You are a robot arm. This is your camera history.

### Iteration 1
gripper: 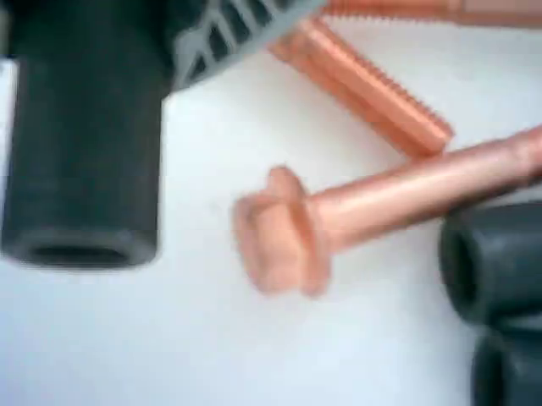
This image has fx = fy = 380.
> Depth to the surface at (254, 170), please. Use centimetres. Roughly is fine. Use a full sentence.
The distance between the lens and the surface at (254, 170) is 17 cm.

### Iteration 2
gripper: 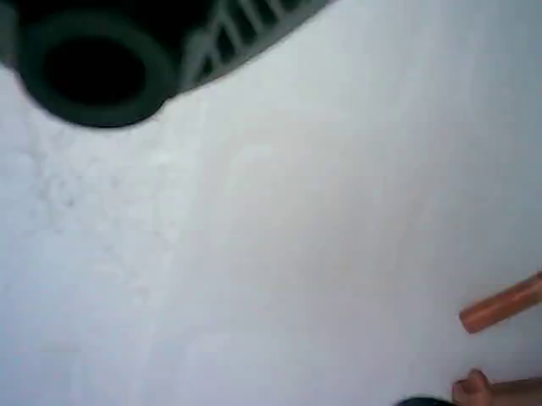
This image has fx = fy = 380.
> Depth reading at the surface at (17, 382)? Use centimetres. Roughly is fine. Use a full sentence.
The range from the camera to the surface at (17, 382) is 26 cm.

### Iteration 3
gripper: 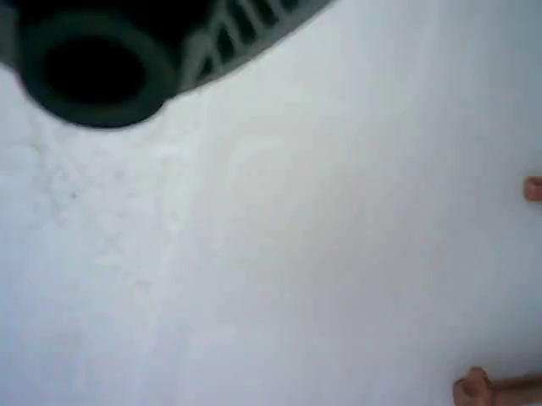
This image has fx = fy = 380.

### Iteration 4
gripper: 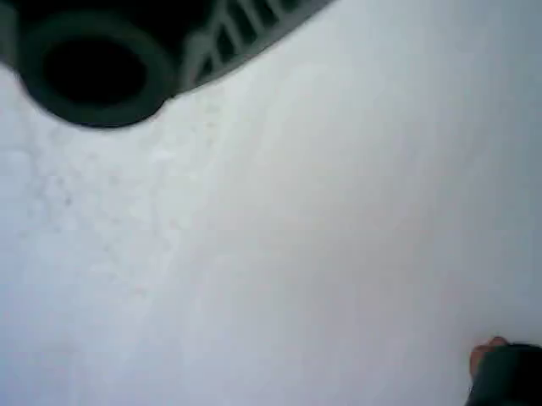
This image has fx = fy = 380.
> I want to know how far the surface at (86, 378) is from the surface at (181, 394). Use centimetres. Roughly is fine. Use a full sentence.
The distance of the surface at (86, 378) from the surface at (181, 394) is about 6 cm.
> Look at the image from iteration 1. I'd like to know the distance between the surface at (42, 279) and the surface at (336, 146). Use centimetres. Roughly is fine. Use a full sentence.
The surface at (42, 279) and the surface at (336, 146) are 14 cm apart.
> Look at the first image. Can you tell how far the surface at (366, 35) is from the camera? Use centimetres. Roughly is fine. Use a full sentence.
The surface at (366, 35) lies at roughly 17 cm from the camera.
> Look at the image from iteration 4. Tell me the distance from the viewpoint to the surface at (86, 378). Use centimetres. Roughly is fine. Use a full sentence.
In camera coordinates, the surface at (86, 378) has a depth of 26 cm.
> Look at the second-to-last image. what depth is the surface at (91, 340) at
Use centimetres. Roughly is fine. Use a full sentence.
The distance between the lens and the surface at (91, 340) is 27 cm.
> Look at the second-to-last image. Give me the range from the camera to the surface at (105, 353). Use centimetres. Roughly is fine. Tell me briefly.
The scene depth at the surface at (105, 353) is 27 cm.
